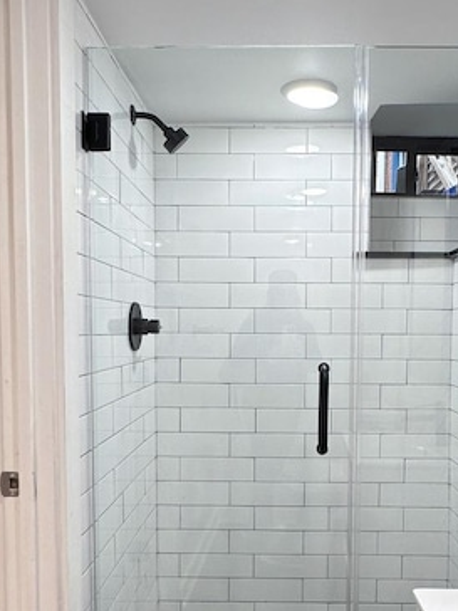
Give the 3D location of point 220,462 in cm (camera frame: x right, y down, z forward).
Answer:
(-3, 65, 247)

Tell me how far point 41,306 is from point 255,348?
3.43ft

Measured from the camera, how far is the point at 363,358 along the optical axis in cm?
228

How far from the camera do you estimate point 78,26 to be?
1799mm

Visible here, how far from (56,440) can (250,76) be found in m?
1.34

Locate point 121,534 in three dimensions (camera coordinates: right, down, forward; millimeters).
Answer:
(-365, 799, 2075)

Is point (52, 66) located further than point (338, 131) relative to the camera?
No

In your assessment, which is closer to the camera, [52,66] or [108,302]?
[52,66]

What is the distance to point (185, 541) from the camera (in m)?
2.44

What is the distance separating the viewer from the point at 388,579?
2283 millimetres

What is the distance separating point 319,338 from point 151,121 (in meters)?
1.02

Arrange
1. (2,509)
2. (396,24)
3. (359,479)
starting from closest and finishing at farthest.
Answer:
(2,509), (396,24), (359,479)

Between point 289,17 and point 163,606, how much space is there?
2.15m

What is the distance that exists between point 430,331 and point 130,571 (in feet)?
4.64

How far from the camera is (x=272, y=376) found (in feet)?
7.97

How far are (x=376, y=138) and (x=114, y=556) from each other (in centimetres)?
176

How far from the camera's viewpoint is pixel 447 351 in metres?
2.27

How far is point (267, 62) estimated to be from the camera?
2066mm

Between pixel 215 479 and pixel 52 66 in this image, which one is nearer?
pixel 52 66

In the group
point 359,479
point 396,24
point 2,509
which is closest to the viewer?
point 2,509

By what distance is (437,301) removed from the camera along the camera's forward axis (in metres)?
2.29

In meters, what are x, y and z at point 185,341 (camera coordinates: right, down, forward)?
(-0.17, 0.16, 2.46)

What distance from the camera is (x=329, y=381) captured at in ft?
7.58
